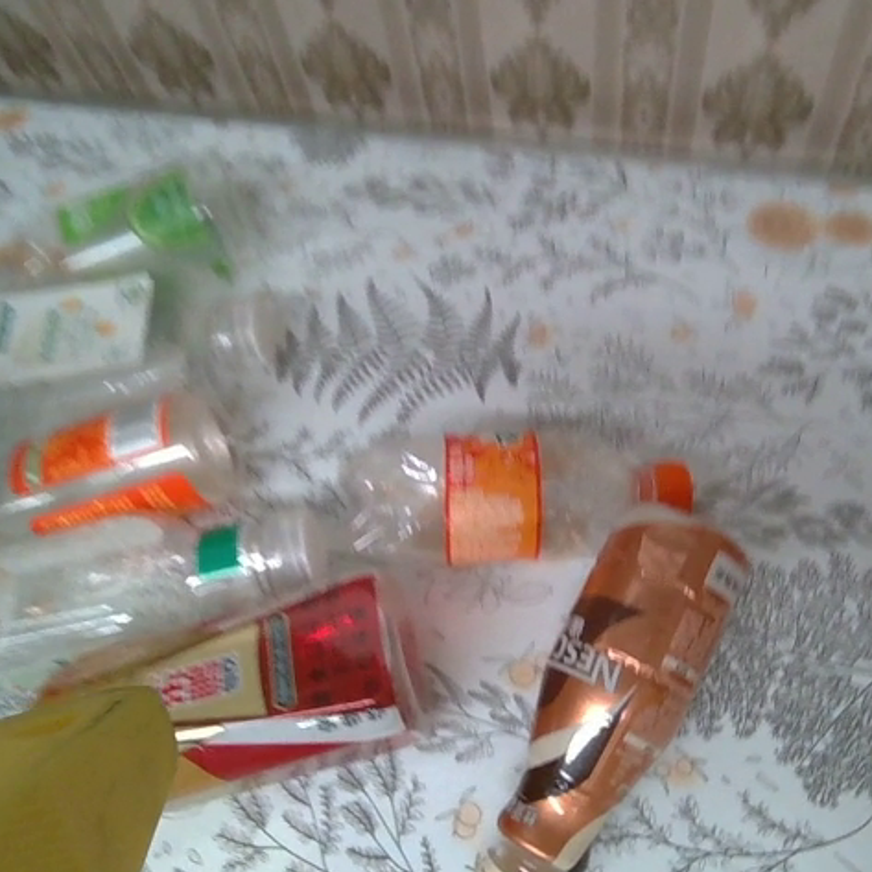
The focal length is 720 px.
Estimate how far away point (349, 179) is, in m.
0.485
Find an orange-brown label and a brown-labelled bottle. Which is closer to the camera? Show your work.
Orange-brown label: pixel (493, 471), depth ≈ 30.8 cm
Brown-labelled bottle: pixel (636, 644), depth ≈ 26.3 cm
Depths: 26.3 < 30.8
Answer: brown-labelled bottle
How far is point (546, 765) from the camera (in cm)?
26.2
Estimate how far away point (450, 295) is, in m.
0.428
